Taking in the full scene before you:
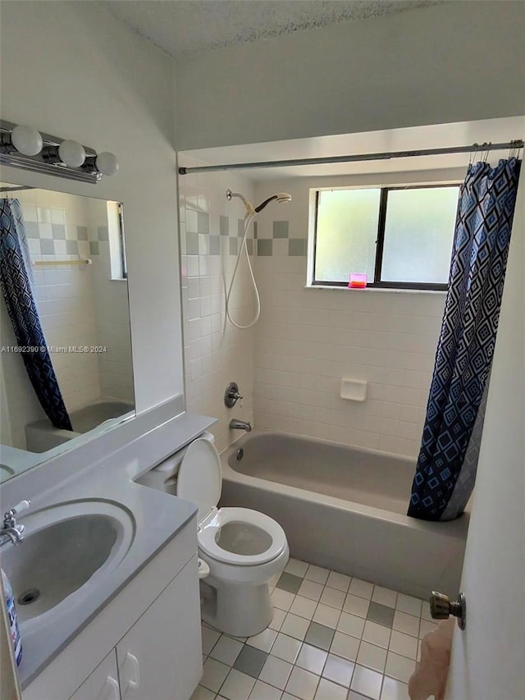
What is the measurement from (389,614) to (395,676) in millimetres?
311

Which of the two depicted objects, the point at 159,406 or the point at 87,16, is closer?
the point at 87,16

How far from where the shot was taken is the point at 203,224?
219 centimetres

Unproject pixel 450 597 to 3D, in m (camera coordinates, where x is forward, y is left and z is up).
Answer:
(1.92, -0.92, -1.21)

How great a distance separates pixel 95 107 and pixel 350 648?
2478 mm

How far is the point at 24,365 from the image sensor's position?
52.4 inches

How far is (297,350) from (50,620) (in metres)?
2.18

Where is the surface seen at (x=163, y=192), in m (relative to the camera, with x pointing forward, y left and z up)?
(1.85, 0.47, 0.75)

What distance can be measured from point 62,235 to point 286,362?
5.99ft

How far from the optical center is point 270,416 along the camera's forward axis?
3.06 meters

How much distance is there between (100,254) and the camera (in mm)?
1571

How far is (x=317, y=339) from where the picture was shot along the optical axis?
2.79 meters

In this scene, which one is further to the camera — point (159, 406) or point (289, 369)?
point (289, 369)

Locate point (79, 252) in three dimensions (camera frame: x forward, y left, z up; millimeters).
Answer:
(1490, 696, 372)

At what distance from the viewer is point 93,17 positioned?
1.39m

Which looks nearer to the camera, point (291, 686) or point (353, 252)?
point (291, 686)

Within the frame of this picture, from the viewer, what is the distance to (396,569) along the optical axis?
6.68ft

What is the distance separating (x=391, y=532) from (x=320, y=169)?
205cm

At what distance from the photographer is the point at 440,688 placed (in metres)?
1.17

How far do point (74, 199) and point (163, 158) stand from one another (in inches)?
22.4

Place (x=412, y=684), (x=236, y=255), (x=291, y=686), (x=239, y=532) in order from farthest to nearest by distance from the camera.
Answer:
1. (x=236, y=255)
2. (x=239, y=532)
3. (x=291, y=686)
4. (x=412, y=684)

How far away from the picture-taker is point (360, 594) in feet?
6.72

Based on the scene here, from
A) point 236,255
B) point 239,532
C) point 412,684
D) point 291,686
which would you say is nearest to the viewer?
point 412,684
